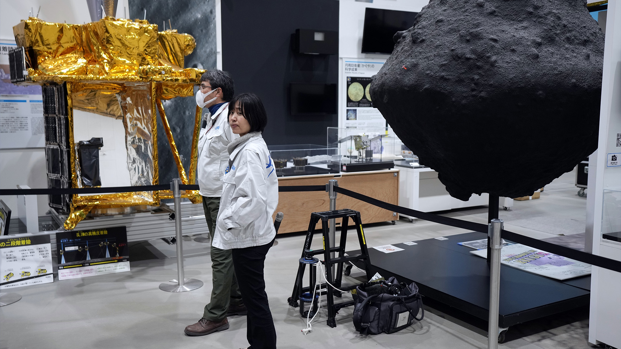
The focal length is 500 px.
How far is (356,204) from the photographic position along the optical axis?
601 cm

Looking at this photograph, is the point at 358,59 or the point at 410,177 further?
the point at 358,59

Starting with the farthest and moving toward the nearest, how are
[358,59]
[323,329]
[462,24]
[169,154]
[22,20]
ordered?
1. [358,59]
2. [169,154]
3. [22,20]
4. [323,329]
5. [462,24]

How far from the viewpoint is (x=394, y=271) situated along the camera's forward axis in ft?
12.3

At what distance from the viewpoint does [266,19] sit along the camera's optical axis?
22.2 ft

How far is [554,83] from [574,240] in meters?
2.74

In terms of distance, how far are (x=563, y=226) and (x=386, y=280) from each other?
12.8ft

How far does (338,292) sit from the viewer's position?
3.67 metres

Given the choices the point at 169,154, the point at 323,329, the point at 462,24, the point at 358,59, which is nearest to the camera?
the point at 462,24

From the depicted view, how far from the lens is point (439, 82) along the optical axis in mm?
2318

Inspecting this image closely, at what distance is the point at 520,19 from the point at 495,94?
0.40 metres

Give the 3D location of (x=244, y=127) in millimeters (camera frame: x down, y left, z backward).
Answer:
(-233, 329, -2494)

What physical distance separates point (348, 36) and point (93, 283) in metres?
4.95

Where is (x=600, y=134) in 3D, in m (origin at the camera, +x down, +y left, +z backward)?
(-0.21, -1.55, -2.67)

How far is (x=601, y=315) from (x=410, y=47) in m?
1.90

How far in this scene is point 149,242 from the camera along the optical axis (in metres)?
5.52

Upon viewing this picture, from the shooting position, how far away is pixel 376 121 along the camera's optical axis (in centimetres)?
787

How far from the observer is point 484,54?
227 centimetres

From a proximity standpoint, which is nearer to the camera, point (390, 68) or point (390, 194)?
point (390, 68)

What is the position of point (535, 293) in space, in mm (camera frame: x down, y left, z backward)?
(780, -1469, -3279)

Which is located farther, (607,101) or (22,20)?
(22,20)

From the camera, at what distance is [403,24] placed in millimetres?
7672

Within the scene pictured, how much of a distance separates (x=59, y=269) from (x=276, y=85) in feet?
12.4
